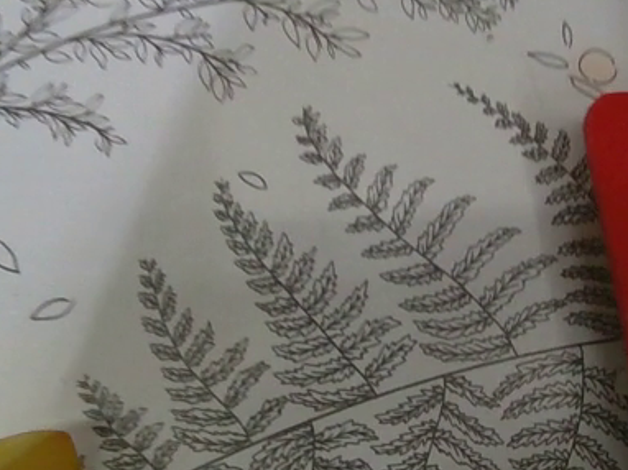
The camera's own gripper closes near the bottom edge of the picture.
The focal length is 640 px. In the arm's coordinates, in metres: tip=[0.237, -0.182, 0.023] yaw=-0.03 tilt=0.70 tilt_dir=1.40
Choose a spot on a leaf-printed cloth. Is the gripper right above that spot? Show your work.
Leaf-printed cloth: at (224, 184)
Spot straight below the gripper: (389, 449)
Gap right in the picture ≈ -0.028 m
Gap up in the picture ≈ 0.044 m
Picture right, in the arm's axes = (cos(yaw), sin(yaw)) = (cos(-0.03), sin(-0.03)) = (1.000, -0.030)
Picture up, in the arm's axes = (-sin(yaw), cos(yaw)) = (0.030, 1.000)
Move = gap right × picture right + gap up × picture up = -0.028 × (1.000, -0.030) + 0.044 × (0.030, 1.000) = (-0.027, 0.045) m
New position = tip + move = (0.237, -0.182) + (-0.027, 0.045) = (0.210, -0.137) m
Distance to move = √((-0.027)² + 0.045²) = 0.052 m
Lined up (within 0.02 m)? 0.052 ≥ 0.02, so no
